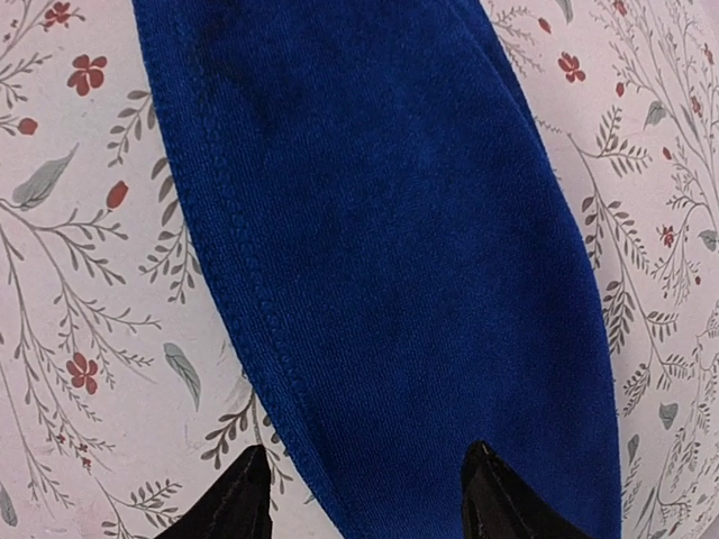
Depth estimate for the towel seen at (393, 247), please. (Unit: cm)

12.5 centimetres

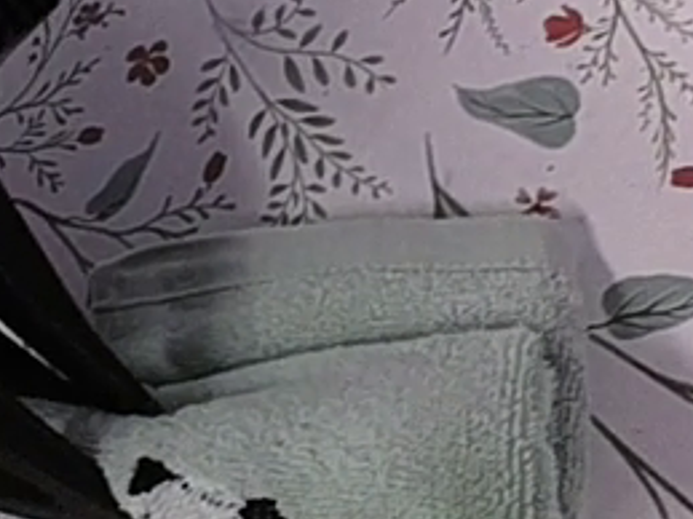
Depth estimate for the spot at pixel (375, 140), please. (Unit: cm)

24.1 centimetres

